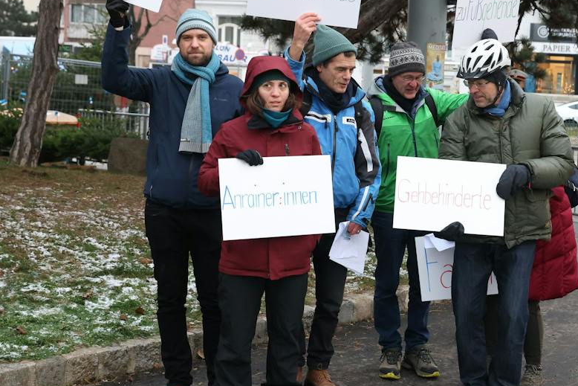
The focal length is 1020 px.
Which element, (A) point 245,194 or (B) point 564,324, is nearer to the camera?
(A) point 245,194

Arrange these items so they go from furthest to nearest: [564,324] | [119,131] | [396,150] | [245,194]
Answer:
[119,131] → [564,324] → [396,150] → [245,194]

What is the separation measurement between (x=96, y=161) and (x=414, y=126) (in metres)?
12.7

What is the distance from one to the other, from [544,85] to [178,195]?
59441 mm

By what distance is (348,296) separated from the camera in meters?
7.82

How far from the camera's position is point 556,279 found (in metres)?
5.86

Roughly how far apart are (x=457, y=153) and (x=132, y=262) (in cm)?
394

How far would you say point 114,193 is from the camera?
13.3m

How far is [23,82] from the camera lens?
21.2m

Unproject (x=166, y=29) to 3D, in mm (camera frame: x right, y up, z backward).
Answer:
(-7281, 9833, -62426)

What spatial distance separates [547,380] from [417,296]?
3.21 feet

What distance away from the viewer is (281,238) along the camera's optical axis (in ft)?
17.0

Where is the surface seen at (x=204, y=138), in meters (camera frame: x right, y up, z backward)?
(-0.43, 0.28, -5.35)

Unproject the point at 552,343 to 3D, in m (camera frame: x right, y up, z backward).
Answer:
(1.90, -1.09, -7.28)

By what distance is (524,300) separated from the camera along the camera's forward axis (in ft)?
18.3

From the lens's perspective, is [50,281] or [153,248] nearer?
[153,248]

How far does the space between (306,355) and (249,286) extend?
1364 millimetres

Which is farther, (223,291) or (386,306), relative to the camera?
(386,306)

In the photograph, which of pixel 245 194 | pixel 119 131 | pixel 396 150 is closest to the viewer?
pixel 245 194

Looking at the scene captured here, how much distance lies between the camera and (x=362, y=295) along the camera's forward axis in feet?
25.8

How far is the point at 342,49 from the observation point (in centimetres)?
557

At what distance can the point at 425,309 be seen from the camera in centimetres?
653

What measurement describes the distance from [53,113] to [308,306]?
1250 centimetres
